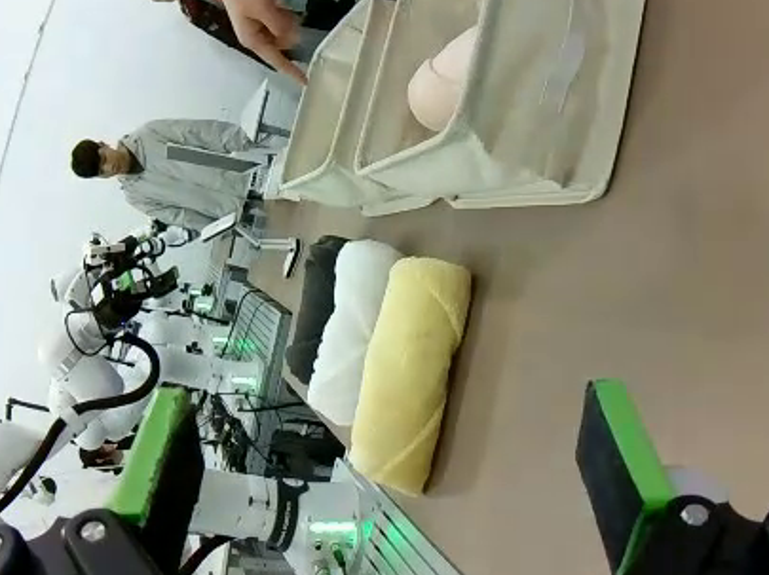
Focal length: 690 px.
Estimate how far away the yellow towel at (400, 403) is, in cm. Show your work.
Physical span ≈ 21.1 cm
Edges: (382, 483), (434, 260)
Span in pixels = √((434 − 382)² + (483 − 260)²) = 229 px
Distance = focal length × physical span ÷ span in pixels = 690 × 21.1 ÷ 229 = 63.6 cm
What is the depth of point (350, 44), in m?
0.922
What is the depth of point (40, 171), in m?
4.293
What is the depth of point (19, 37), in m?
4.270
